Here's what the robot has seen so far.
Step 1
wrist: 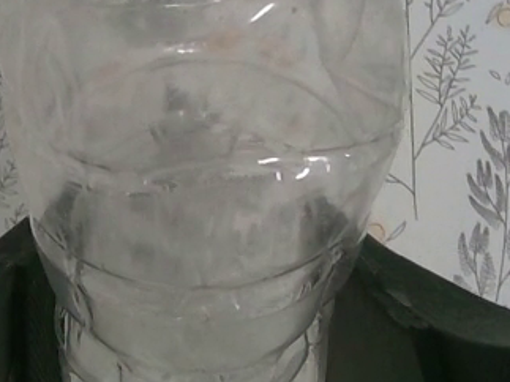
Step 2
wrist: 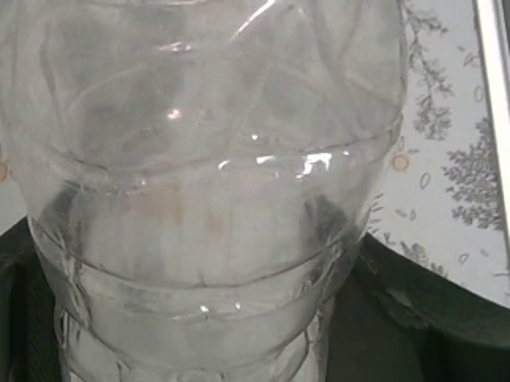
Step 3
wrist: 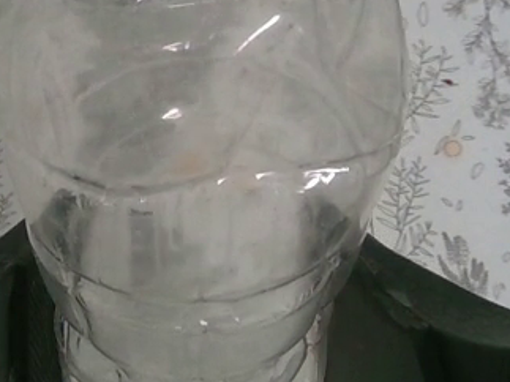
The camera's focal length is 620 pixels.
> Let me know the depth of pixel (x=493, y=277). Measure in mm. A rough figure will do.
293 mm
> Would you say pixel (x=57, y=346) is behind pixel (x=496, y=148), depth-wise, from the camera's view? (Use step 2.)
No
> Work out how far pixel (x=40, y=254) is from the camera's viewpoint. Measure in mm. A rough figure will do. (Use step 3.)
108 mm
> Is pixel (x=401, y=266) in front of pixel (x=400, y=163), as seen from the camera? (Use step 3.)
Yes
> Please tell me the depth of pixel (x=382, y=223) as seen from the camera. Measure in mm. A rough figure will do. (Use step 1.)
281 mm
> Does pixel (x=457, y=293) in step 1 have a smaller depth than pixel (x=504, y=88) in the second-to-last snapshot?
Yes
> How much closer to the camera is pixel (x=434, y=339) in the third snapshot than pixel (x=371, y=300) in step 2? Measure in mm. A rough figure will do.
24 mm
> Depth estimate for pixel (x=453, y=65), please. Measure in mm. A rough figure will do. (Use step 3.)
293 mm
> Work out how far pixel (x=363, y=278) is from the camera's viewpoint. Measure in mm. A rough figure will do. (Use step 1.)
99 mm
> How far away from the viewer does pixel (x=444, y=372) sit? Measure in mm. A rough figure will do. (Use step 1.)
63 mm
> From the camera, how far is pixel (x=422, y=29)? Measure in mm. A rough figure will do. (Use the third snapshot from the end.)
270 mm
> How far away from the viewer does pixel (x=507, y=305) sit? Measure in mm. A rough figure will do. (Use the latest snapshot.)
293 mm
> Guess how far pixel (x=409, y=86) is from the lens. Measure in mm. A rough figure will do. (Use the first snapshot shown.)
274 mm
